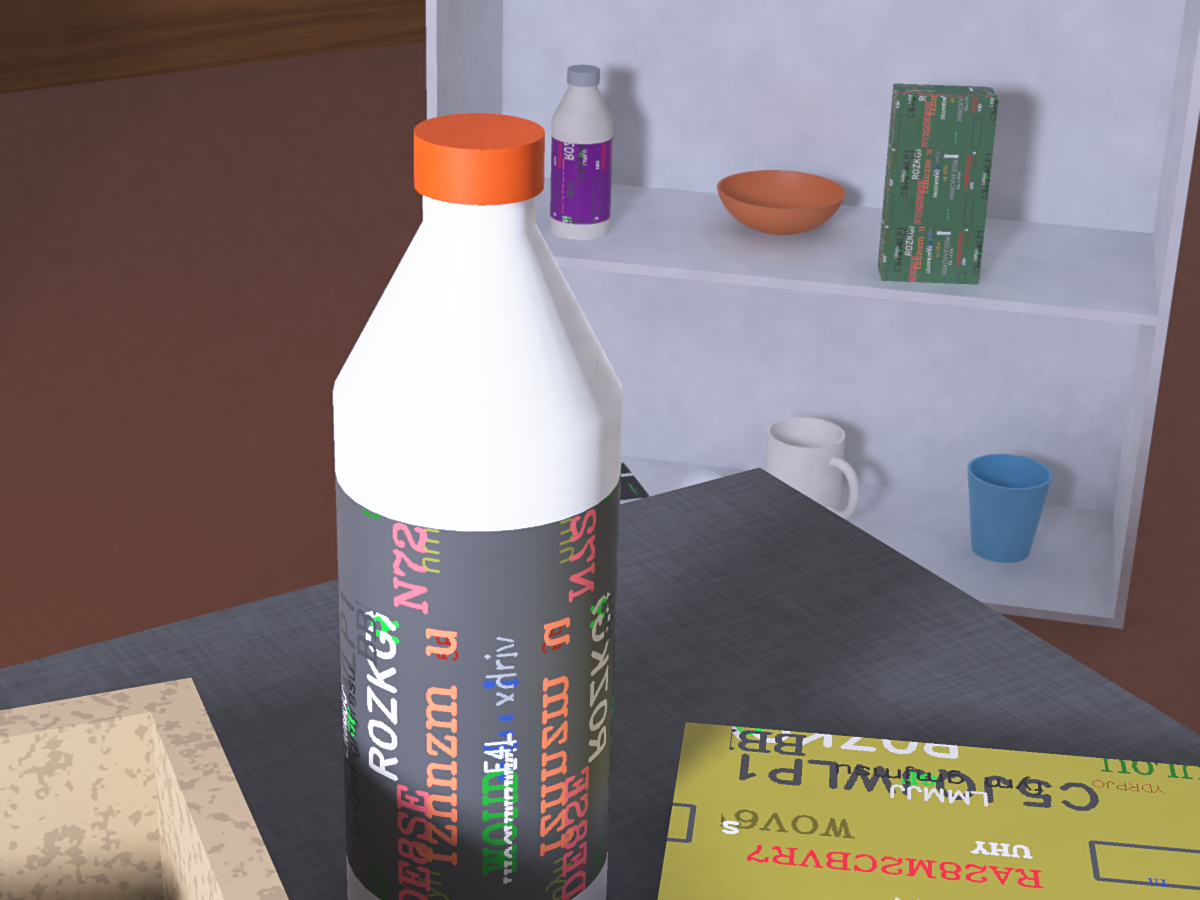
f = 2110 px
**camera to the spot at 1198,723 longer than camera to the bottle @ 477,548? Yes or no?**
yes

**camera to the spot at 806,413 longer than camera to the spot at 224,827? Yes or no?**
yes

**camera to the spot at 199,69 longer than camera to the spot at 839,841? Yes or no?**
yes

